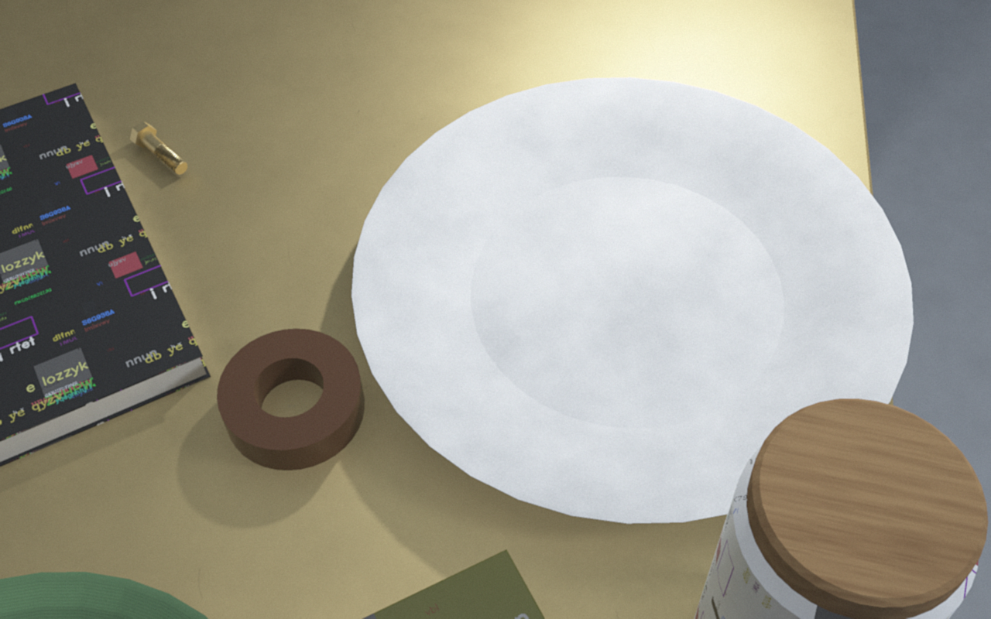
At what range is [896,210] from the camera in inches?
64.86

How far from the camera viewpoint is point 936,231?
1.624 metres

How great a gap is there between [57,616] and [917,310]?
4.259 feet

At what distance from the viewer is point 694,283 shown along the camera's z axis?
591mm

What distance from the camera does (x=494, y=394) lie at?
551mm

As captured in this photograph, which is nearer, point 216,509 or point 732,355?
point 216,509

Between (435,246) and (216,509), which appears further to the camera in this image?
(435,246)

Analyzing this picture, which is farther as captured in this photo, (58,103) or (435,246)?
(58,103)

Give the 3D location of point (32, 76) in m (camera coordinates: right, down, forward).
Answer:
(-0.271, -0.137, 0.694)

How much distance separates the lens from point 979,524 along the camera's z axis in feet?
1.149

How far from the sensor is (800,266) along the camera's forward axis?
0.593 metres

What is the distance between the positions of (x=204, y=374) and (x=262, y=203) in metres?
0.111

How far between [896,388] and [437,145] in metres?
1.021

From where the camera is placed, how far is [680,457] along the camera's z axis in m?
0.527

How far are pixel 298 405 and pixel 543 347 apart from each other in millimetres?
120

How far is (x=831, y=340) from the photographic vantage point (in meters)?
0.562

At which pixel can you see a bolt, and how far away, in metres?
[156, 146], 0.645 metres

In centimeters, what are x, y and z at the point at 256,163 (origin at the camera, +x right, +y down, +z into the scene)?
(-13.1, -8.0, 65.0)
